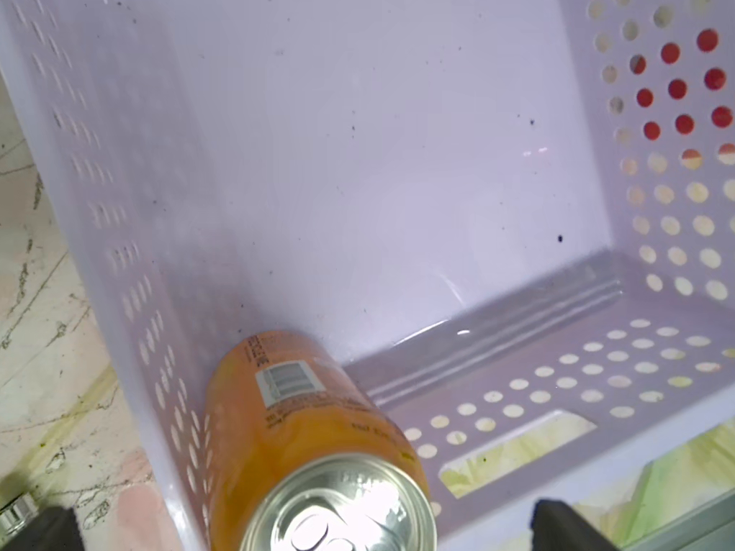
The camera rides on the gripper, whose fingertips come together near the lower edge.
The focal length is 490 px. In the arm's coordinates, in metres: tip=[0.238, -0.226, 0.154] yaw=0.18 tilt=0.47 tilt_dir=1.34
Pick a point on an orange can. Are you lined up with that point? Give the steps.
Orange can: at (320, 528)
Going straight down, the gripper lands at: (282, 465)
Gap right in the picture: about 0.010 m
Gap up in the picture: about -0.015 m
Picture right, in the arm's axes = (cos(yaw), sin(yaw)) = (cos(0.18), sin(0.18)) = (0.984, 0.179)
Picture up, in the arm's axes = (-sin(yaw), cos(yaw)) = (-0.179, 0.984)
Move = gap right * picture right + gap up * picture up = 0.010 * (0.984, 0.179) + (-0.015) * (-0.179, 0.984) = (0.013, -0.013) m
Goal = tip + move = (0.238, -0.226) + (0.013, -0.013) = (0.251, -0.239) m
Distance to move = sqrt(0.013^2 + (-0.013)^2) = 0.018 m
Lined up (within 0.02 m)? 0.018 < 0.02, so yes
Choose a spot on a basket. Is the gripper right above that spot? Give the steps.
Basket: at (387, 78)
Going straight down, the gripper lands at: (282, 465)
Gap right in the picture: about 0.070 m
Gap up in the picture: about 0.128 m
Picture right, in the arm's axes = (cos(yaw), sin(yaw)) = (cos(0.18), sin(0.18)) = (0.984, 0.179)
Picture up, in the arm's axes = (-sin(yaw), cos(yaw)) = (-0.179, 0.984)
Move = gap right * picture right + gap up * picture up = 0.070 * (0.984, 0.179) + 0.128 * (-0.179, 0.984) = (0.046, 0.138) m
Goal = tip + move = (0.238, -0.226) + (0.046, 0.138) = (0.284, -0.088) m
Distance to move = sqrt(0.046^2 + 0.138^2) = 0.145 m
Lined up (within 0.02 m)? 0.145 >= 0.02, so no
